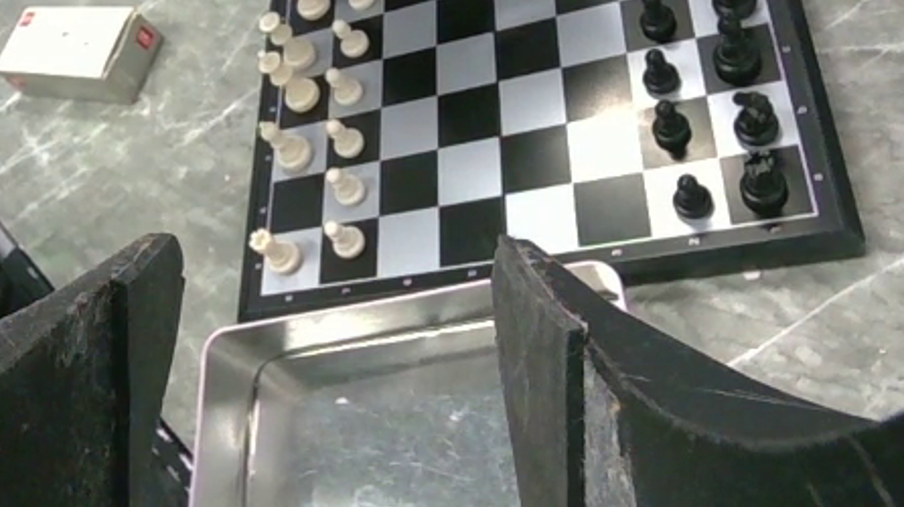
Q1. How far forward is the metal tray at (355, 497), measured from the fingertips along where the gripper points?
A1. ~50 mm

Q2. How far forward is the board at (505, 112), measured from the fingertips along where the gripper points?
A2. ~210 mm

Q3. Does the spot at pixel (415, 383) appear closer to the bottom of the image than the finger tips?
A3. yes

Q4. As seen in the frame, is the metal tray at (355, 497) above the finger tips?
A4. no

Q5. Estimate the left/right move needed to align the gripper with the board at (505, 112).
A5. right by 72 mm

